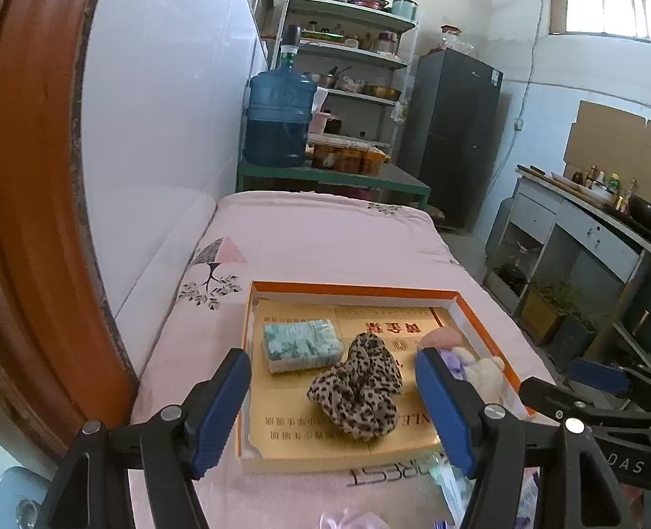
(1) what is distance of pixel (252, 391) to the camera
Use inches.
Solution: roughly 10.1 in
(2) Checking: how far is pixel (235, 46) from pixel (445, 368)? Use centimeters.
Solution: roughly 81.8 cm
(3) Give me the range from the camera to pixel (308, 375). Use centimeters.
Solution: roughly 28.5 cm
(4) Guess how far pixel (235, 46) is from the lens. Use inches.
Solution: roughly 23.0 in
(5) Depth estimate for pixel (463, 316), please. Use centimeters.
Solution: roughly 39.4 cm
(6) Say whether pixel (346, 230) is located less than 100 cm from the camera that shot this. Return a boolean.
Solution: true
